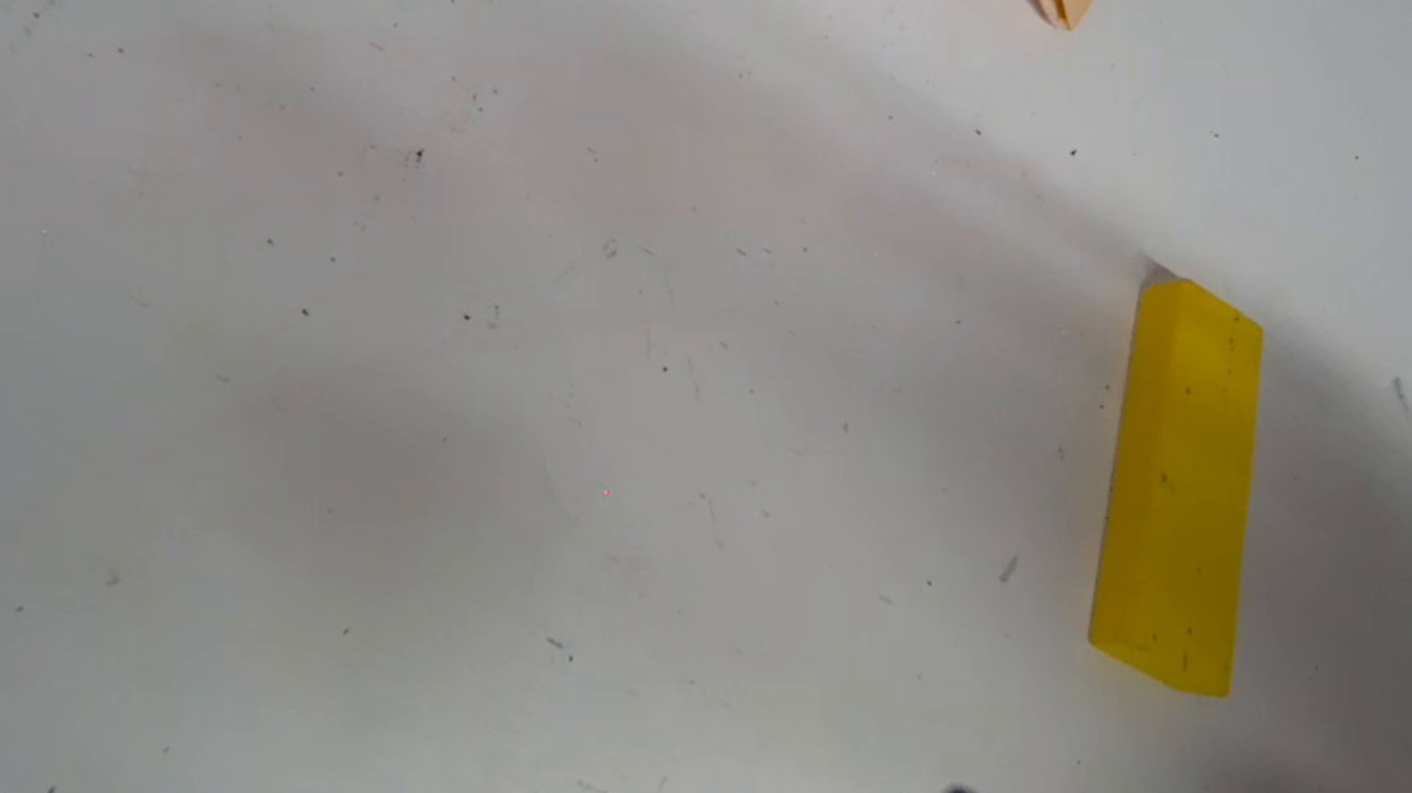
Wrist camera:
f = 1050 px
- the yellow block at x=1189, y=388 measured width: 0.033 m
- the yellow block at x=1189, y=388 length: 0.092 m
- the yellow block at x=1189, y=388 z distance from camera: 0.260 m
